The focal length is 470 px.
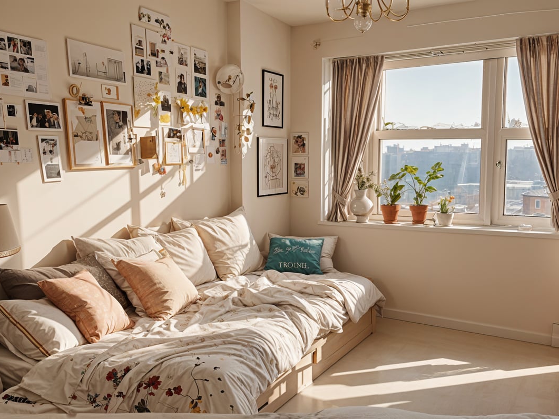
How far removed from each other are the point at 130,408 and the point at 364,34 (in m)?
3.49

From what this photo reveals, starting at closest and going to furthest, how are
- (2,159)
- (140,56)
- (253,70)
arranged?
(2,159), (140,56), (253,70)

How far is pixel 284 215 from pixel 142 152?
174cm

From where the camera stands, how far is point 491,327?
3.75m

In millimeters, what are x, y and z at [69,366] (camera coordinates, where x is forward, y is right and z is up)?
(2130, -930, -696)

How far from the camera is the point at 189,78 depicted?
3.60 m

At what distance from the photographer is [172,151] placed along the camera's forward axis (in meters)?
3.48

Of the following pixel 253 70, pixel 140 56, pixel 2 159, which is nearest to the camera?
pixel 2 159

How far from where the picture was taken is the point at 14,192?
2519mm

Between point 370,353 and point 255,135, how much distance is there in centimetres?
203

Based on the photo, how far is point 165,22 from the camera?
132 inches

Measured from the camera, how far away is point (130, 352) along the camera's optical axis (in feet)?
7.30

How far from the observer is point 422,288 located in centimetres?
402

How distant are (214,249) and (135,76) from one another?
1.33 metres

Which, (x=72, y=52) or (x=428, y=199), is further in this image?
(x=428, y=199)

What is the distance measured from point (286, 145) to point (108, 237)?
2044 millimetres

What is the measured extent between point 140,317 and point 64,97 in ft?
4.38

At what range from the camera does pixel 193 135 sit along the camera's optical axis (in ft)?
12.0

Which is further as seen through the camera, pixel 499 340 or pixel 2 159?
pixel 499 340

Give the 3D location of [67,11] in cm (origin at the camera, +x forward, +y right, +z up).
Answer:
(273, -120, 113)

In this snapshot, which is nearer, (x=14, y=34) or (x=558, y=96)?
(x=14, y=34)

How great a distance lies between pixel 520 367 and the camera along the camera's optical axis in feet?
10.4

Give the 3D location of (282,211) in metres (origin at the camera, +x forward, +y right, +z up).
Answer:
(4.57, 0.03, -0.02)
